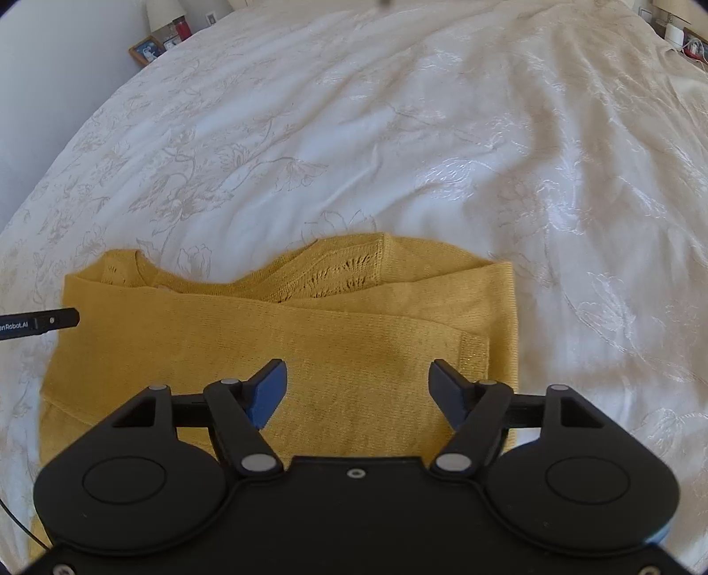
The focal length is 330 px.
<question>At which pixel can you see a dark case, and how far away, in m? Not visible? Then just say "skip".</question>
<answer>skip</answer>
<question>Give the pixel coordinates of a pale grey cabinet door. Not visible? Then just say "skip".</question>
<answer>skip</answer>
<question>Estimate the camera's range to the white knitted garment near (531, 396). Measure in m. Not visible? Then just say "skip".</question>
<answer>skip</answer>
